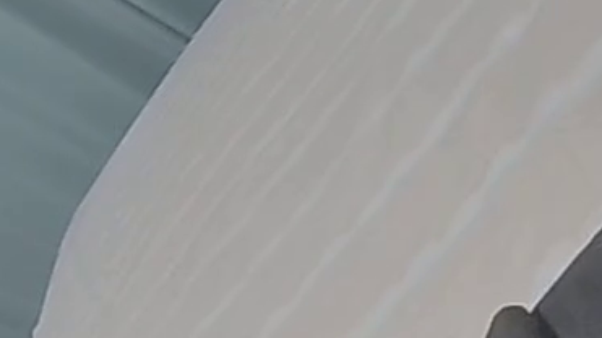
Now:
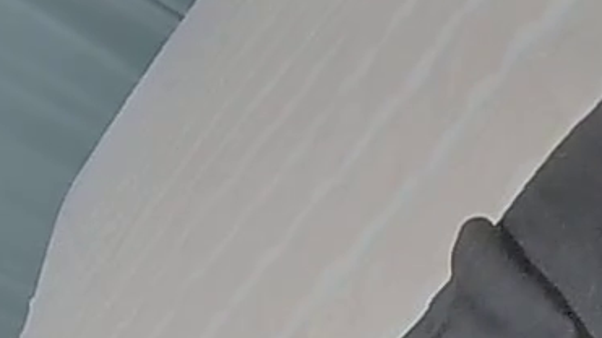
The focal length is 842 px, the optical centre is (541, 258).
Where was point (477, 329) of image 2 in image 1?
out of view
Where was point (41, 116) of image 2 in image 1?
[46, 140]
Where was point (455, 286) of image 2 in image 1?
out of view
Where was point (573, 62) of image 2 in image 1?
out of view
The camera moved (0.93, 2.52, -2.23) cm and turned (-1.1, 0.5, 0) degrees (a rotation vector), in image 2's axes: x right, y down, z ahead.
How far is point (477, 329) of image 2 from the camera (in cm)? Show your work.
Same point in image 1: out of view, so can't triangulate
Depth by eye ≈ 26.4 cm
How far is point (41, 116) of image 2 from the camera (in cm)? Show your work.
Same point in image 1: (46, 140)
Lens distortion: too large to triangulate
Depth by eye ≈ 174.0 cm
